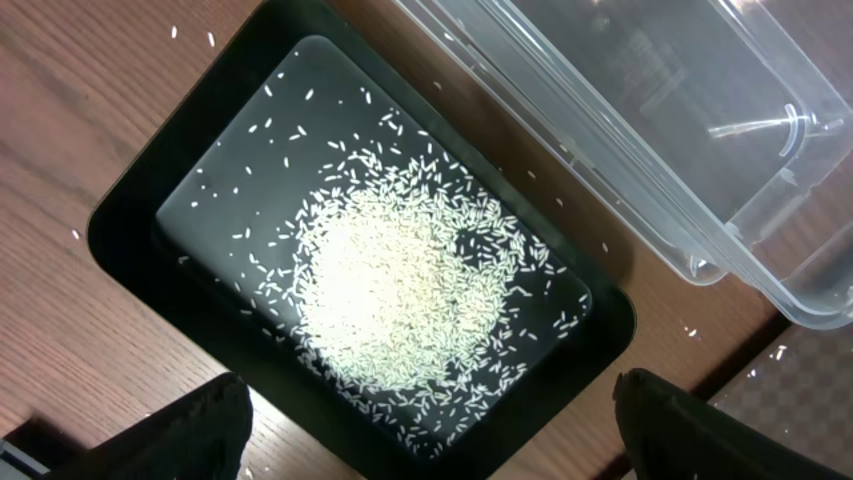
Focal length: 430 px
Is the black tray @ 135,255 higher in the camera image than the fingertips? Yes.
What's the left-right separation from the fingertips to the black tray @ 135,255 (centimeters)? About 17.7 cm to the left, I think.
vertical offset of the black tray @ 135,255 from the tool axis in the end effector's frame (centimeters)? Go 4.9 cm down.
